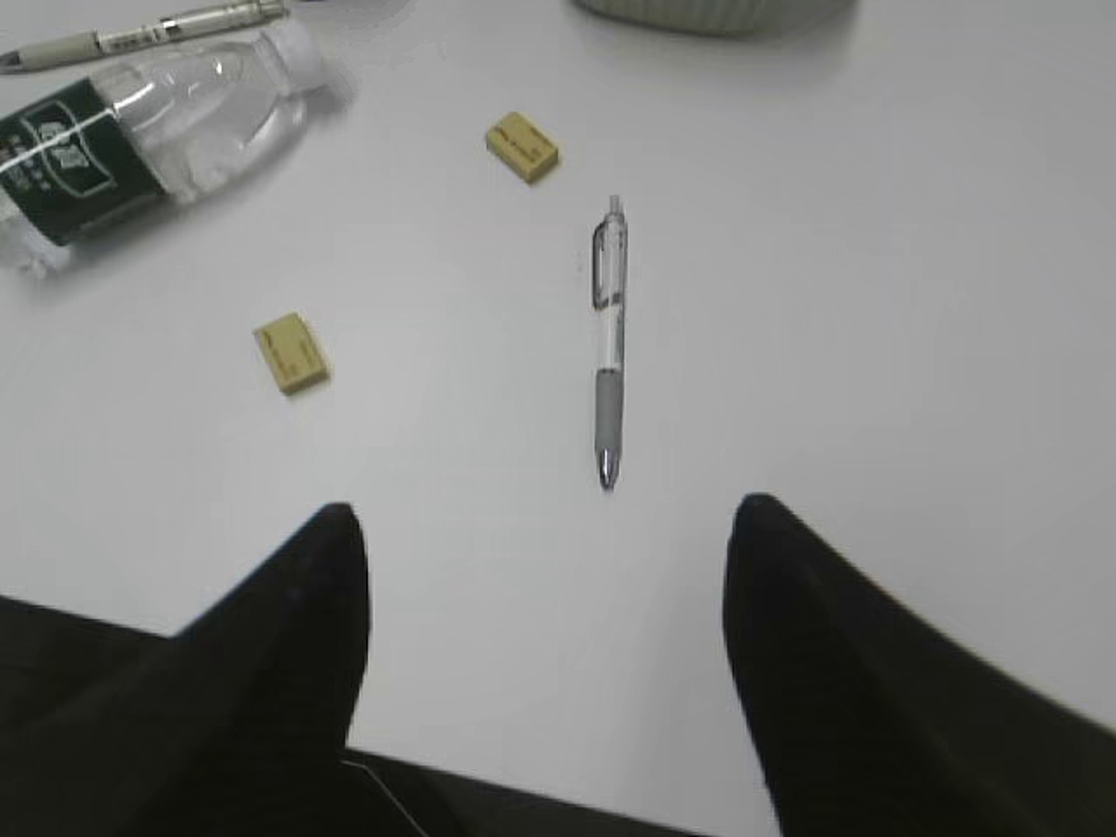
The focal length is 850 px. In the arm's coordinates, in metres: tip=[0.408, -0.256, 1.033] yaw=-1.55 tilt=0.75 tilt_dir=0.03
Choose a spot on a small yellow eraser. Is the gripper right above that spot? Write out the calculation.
Small yellow eraser: at (513, 138)
Going straight down, the gripper lands at: (547, 638)
Gap right in the image: about -0.015 m
Gap up in the image: about 0.235 m
Image right, in the arm's axes = (cos(yaw), sin(yaw)) = (cos(-1.55), sin(-1.55)) = (0.021, -1.000)
Image up, in the arm's axes = (-sin(yaw), cos(yaw)) = (1.000, 0.021)
Move = gap right * image right + gap up * image up = -0.015 * (0.021, -1.000) + 0.235 * (1.000, 0.021) = (0.235, 0.020) m
Goal = tip + move = (0.408, -0.256) + (0.235, 0.020) = (0.643, -0.236) m
Length of the move = sqrt(0.235^2 + 0.020^2) = 0.236 m
Lined up (within 0.02 m)? 0.236 >= 0.02, so no
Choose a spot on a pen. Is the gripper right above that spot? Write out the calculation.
Pen: at (611, 236)
Going straight down, the gripper lands at: (547, 638)
Gap right in the image: about 0.032 m
Gap up in the image: about 0.184 m
Image right, in the arm's axes = (cos(yaw), sin(yaw)) = (cos(-1.55), sin(-1.55)) = (0.021, -1.000)
Image up, in the arm's axes = (-sin(yaw), cos(yaw)) = (1.000, 0.021)
Move = gap right * image right + gap up * image up = 0.032 * (0.021, -1.000) + 0.184 * (1.000, 0.021) = (0.185, -0.028) m
Goal = tip + move = (0.408, -0.256) + (0.185, -0.028) = (0.593, -0.284) m
Length of the move = sqrt(0.185^2 + (-0.028)^2) = 0.187 m
Lined up (within 0.02 m)? 0.187 >= 0.02, so no
